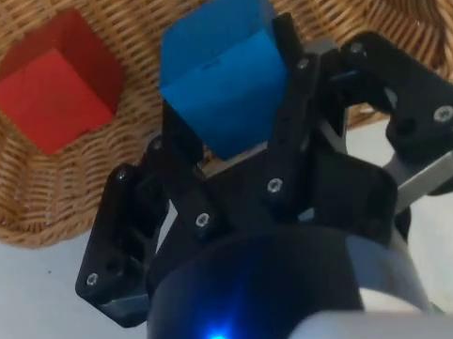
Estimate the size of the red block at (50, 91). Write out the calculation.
Real size ≈ 6.6 cm
Endpoints: (13, 122), (106, 48)
Size in pixels = sqrt((106 - 13)^2 + (122 - 48)^2) = 119 px
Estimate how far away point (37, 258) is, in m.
0.473
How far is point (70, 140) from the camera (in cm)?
30.9
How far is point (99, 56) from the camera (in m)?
0.314
